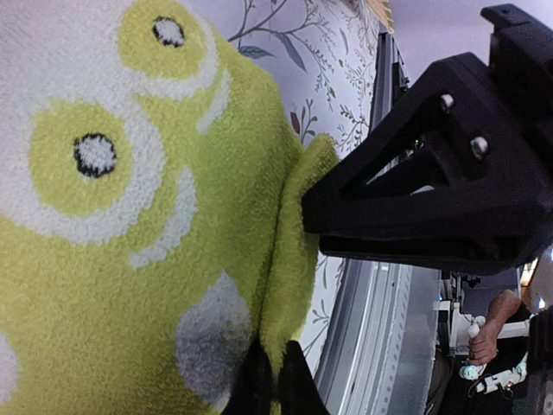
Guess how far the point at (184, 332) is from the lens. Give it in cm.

6.6 cm.

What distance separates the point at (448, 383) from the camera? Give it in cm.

69.0 cm.

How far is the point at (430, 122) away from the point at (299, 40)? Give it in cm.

9.7 cm.

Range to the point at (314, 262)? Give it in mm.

107 mm.

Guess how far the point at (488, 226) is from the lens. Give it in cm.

6.8 cm.

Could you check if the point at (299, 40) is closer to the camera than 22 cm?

Yes.

